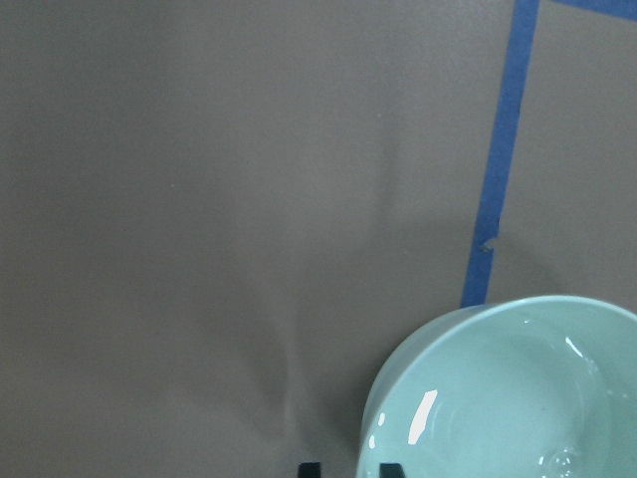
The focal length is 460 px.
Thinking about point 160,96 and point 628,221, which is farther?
point 628,221

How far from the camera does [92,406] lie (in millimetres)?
172

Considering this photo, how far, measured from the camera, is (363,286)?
0.180 meters

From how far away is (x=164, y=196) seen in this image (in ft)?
0.560

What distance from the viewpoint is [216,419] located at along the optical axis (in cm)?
17.7

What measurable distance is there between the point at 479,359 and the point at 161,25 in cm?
17.5

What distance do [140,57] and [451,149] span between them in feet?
0.397

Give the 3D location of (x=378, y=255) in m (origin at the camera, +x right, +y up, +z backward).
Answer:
(0.023, -0.006, -0.180)

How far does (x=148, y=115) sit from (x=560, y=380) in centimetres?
19.1

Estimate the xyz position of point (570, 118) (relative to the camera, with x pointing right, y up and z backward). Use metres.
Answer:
(0.101, 0.049, -0.185)

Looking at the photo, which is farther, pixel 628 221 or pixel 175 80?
pixel 628 221

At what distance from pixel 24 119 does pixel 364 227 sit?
130 mm

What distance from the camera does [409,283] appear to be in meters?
0.182

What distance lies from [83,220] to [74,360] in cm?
5.2

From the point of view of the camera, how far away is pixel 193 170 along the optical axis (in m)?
0.171

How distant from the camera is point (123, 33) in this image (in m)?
0.166

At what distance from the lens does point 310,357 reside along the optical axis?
0.589ft

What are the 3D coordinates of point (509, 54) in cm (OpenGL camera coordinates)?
(7.5, 7.3, -18.1)

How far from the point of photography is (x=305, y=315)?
0.178m

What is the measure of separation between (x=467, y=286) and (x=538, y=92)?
0.269ft
